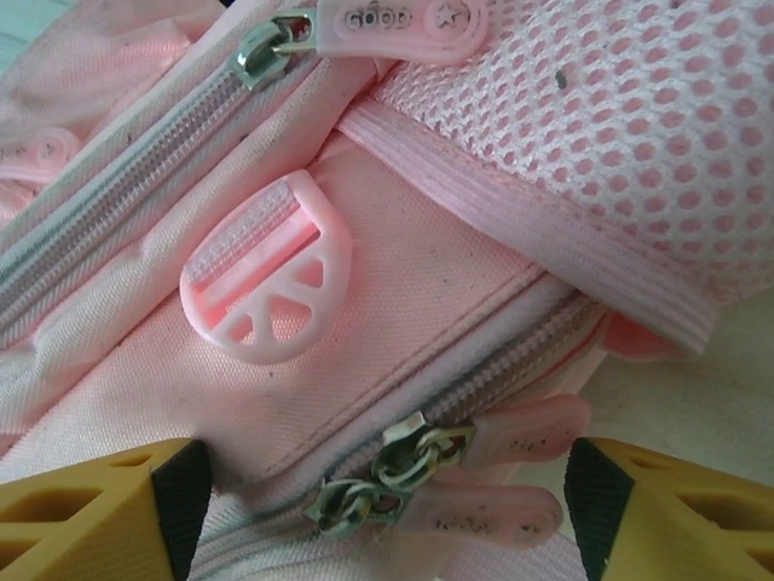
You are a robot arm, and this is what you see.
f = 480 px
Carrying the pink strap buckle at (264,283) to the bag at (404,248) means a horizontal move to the right in the frame.
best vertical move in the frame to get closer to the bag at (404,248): up
